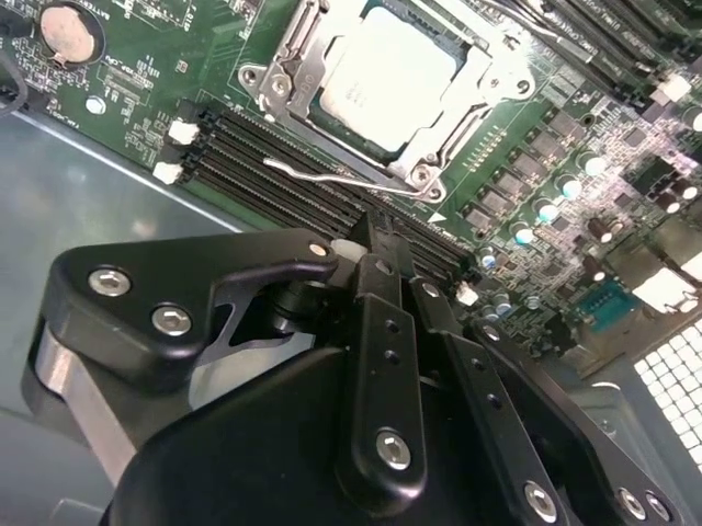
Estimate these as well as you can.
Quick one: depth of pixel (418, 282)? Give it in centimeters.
12.7 centimeters

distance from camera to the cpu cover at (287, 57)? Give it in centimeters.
16.5 centimeters

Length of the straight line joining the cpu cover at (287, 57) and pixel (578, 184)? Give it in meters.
0.130 meters

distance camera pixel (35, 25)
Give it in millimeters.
169 millimeters

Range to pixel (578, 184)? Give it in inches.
7.2 inches

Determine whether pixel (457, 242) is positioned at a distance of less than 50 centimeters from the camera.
yes

